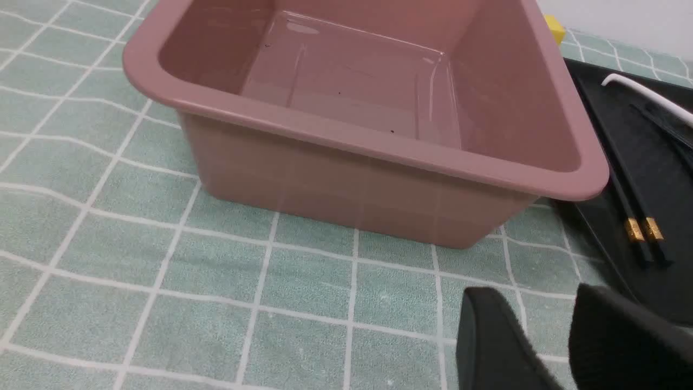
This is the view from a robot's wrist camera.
The z-distance from the camera to the spot at pixel (41,91) is 29.9 centimeters.
The direct distance between the spot at pixel (529,98) and the container at (347,130) works out to 15.0 centimeters.
The photo places the container at (347,130) at a depth of 20.1 centimeters.
